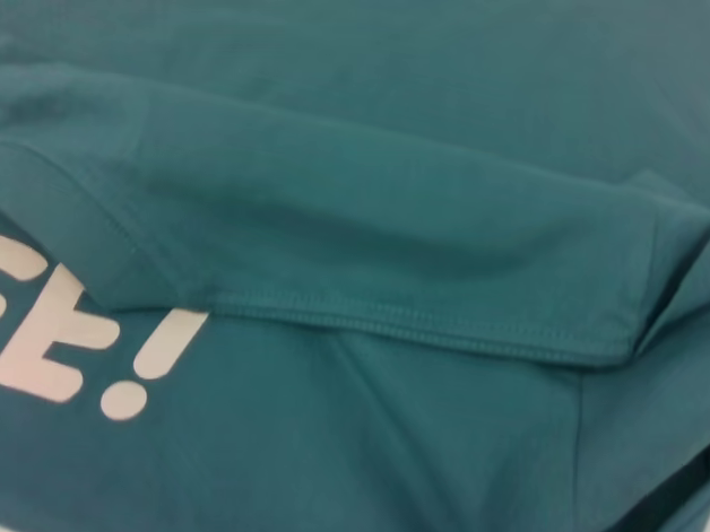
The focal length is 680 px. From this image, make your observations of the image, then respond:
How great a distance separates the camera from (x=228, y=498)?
206mm

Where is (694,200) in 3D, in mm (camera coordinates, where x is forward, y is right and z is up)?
(290, 144, 28)

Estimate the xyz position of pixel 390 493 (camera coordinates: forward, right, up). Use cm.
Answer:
(21.0, 1.1, -7.0)

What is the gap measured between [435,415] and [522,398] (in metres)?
0.032

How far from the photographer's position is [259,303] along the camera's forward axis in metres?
0.247

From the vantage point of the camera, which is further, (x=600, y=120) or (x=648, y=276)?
(x=600, y=120)

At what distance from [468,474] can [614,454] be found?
48 mm

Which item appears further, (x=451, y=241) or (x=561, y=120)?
(x=561, y=120)

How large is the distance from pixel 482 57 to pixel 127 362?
22.2 cm

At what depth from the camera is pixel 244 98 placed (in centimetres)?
31.0

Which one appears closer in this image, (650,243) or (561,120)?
(650,243)

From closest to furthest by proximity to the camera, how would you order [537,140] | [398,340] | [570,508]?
[570,508] → [398,340] → [537,140]

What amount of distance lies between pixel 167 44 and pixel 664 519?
11.27 inches

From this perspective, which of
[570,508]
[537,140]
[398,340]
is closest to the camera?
[570,508]

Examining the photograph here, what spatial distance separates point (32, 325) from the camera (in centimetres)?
23.5

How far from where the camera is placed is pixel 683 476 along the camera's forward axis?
219 millimetres

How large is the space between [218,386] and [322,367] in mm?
35

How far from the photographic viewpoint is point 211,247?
0.850 feet

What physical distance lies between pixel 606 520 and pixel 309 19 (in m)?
0.266

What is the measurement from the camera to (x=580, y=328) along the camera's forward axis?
0.806ft

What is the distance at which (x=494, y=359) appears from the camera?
24.1 cm

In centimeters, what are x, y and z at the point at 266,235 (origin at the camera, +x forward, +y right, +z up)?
(26.2, -3.4, 1.2)

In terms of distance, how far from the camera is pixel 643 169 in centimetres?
29.9
